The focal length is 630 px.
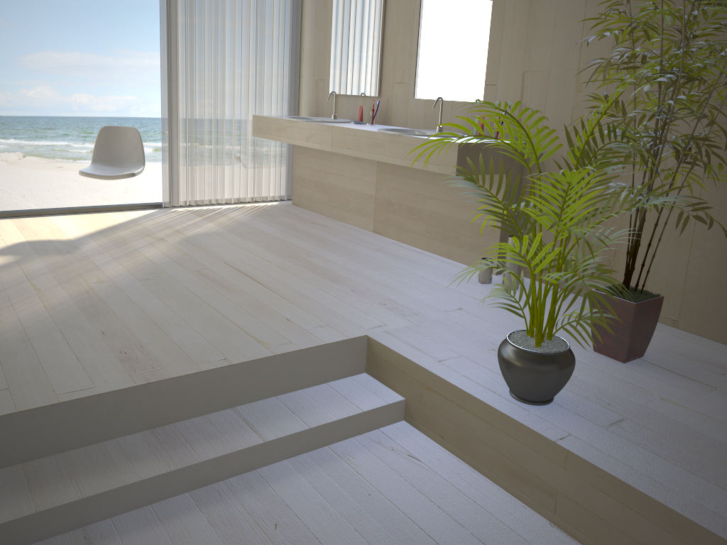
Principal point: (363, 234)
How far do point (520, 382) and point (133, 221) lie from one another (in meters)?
3.37

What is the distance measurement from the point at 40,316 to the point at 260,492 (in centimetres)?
132

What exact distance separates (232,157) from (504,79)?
8.09 feet

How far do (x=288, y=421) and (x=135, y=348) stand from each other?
659 millimetres

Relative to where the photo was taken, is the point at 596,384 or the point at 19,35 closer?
the point at 596,384

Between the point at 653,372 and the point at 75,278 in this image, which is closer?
the point at 653,372

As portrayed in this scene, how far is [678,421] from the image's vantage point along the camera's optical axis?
208 cm

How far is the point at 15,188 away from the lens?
13.5 meters

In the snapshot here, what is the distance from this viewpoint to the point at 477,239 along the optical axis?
12.4ft

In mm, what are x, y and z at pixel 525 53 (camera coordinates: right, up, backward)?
(909, 1021, -3538)

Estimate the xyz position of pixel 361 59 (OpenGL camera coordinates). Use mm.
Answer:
(-13, 1325, -4740)

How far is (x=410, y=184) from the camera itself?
4.23 metres

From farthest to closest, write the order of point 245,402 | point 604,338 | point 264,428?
point 604,338
point 245,402
point 264,428

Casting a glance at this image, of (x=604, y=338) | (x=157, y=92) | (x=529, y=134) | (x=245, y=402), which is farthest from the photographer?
(x=157, y=92)

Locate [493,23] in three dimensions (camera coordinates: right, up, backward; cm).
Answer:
(77, 125, -370)

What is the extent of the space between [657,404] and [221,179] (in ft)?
12.8

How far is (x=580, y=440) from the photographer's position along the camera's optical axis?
1924mm

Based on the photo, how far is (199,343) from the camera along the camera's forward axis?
2486 millimetres

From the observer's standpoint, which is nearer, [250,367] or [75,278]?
[250,367]

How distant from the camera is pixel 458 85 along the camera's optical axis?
3982 mm

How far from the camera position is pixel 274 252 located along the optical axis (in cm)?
392

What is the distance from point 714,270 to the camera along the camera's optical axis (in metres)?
2.80

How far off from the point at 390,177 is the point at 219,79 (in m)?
1.72
